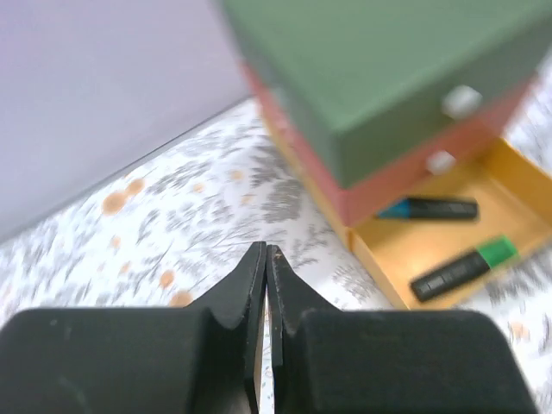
**Question:** What's the distance from my viewpoint to the point at x=489, y=126, in meters? Round it. Digits only.
**Answer:** 0.29

**Question:** How far off is the point at x=450, y=289 from whoever took this picture, in meters? Round it. Digits only.
**Answer:** 0.34

**Question:** which of the point at x=352, y=27 and the point at x=17, y=272 does the camera see from farther away
**Answer:** point at x=17, y=272

**Question:** Is the point at x=227, y=254 farther from the camera than the point at x=21, y=203, or is it the other way around?
**Answer:** point at x=21, y=203

